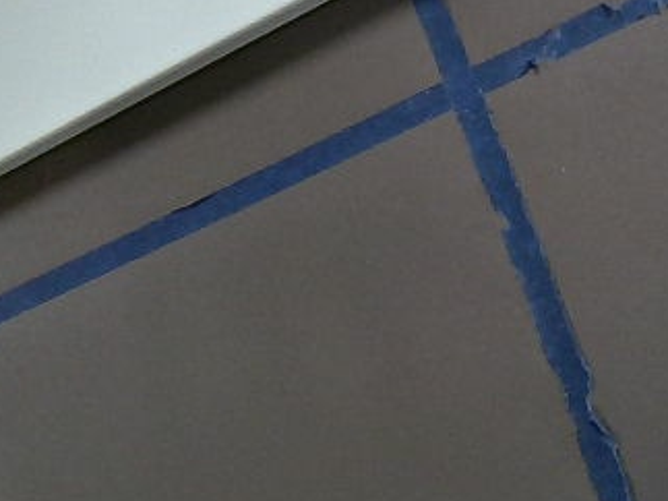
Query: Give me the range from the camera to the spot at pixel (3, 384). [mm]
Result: 337mm
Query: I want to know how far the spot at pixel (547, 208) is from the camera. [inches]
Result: 10.7in
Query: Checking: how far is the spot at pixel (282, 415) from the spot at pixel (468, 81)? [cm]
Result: 11.6cm
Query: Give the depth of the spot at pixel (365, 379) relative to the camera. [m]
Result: 0.283m
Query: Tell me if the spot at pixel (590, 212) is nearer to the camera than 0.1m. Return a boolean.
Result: false
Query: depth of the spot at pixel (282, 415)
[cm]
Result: 29.2cm
